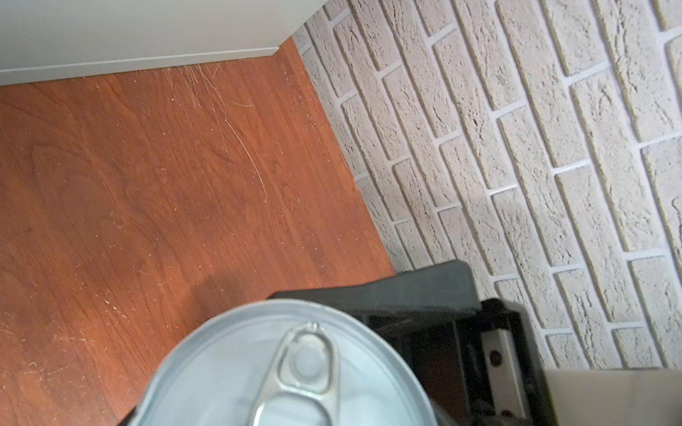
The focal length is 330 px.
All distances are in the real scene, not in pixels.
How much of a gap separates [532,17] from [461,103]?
129 millimetres

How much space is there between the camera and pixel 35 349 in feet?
0.673

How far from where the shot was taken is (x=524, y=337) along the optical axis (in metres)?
0.143

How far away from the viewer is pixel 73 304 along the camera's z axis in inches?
9.15

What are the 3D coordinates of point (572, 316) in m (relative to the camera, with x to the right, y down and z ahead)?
(0.397, 0.173, 0.652)

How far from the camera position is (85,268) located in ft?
0.806

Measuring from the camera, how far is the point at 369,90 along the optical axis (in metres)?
0.647

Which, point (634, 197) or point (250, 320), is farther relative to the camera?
point (634, 197)

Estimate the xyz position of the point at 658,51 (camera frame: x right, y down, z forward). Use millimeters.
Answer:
(380, -184, 490)

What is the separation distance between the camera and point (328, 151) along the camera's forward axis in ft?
2.015

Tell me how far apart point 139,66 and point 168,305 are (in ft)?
0.790

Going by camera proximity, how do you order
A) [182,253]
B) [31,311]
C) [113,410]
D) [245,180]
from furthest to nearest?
[245,180] > [182,253] > [113,410] > [31,311]

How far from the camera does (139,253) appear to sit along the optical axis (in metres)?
0.286

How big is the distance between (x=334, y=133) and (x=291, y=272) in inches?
13.75

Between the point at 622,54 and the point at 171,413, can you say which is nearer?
the point at 171,413

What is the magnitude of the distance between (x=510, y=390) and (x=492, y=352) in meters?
0.014

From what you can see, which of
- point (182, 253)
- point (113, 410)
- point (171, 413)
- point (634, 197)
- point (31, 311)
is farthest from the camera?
point (634, 197)

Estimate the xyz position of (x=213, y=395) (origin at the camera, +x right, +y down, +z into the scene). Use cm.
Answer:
(-2.8, 3.8, 6.8)

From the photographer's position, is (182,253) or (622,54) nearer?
(182,253)

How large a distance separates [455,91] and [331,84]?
22.6 centimetres

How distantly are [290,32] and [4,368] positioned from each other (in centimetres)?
49.4

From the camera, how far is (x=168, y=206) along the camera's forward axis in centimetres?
32.4

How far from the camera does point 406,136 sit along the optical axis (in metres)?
0.652
